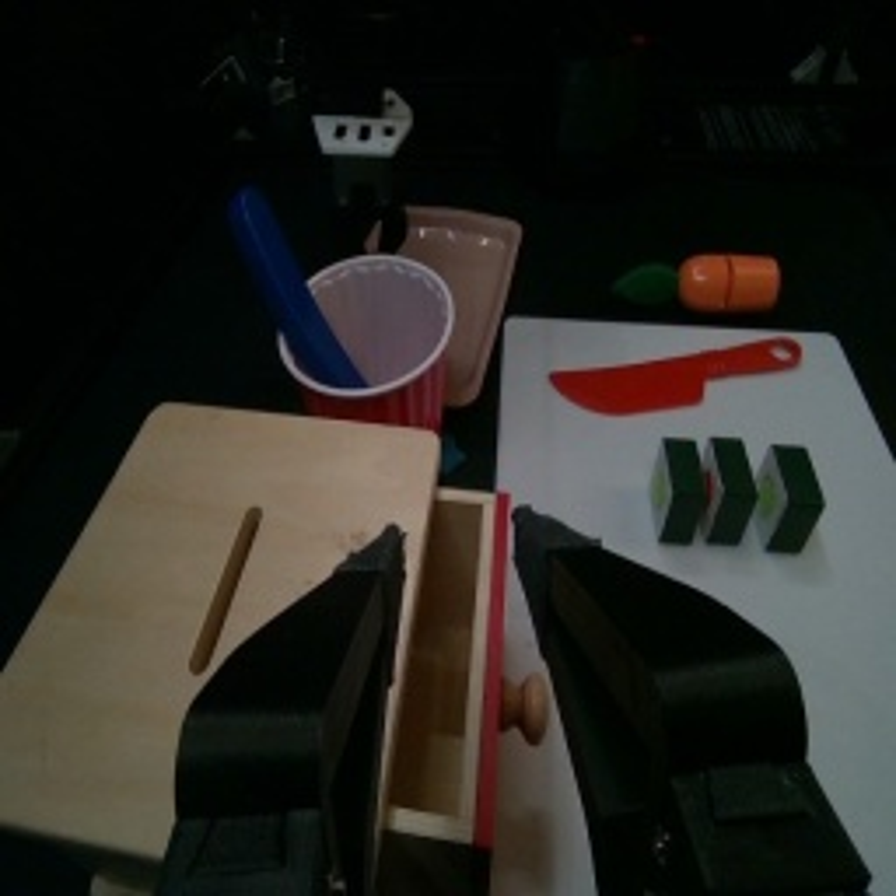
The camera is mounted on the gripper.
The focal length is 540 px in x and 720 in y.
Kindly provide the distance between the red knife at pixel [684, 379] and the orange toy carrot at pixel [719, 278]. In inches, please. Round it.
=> 3 in.
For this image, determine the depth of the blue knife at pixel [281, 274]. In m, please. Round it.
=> 0.28 m.
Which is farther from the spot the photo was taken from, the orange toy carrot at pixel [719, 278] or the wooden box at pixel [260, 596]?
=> The orange toy carrot.
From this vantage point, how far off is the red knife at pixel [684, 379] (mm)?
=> 408 mm.
